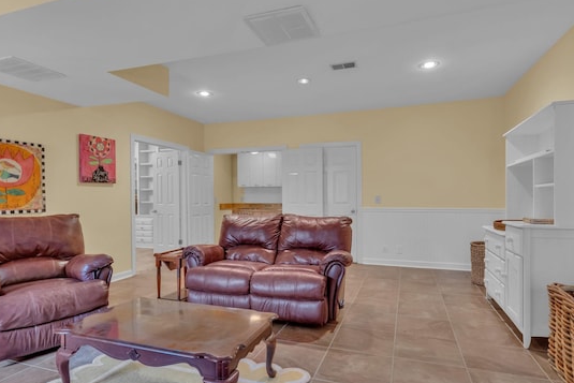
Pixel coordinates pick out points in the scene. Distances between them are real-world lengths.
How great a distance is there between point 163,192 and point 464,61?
5023 mm

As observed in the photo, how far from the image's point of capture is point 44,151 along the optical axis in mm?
3595

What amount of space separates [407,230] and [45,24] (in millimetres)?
4876

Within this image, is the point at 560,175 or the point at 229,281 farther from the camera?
the point at 229,281

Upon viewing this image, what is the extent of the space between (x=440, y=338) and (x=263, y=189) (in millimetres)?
5454

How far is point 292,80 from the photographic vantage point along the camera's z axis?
4.07m

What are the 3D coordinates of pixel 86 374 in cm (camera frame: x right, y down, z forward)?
(-125, 114, 202)

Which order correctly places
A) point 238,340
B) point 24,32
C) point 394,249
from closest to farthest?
1. point 238,340
2. point 24,32
3. point 394,249

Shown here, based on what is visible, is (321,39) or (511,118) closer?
(321,39)

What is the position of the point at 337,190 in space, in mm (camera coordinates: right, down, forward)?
(842, -14, 5574)

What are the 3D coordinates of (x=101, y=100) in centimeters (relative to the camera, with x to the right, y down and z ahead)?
(-208, -102, 371)

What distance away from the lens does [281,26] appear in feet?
7.05

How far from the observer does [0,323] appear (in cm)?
211

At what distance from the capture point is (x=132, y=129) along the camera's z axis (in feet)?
15.4

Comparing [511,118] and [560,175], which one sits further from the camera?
[511,118]

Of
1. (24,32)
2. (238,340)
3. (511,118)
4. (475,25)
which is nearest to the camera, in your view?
(238,340)

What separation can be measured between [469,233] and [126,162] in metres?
5.04

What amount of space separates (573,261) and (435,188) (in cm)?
281

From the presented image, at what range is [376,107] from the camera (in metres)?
5.30

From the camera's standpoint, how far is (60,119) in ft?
12.4

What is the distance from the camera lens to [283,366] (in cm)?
214

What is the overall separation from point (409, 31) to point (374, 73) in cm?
96

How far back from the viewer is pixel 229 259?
142 inches
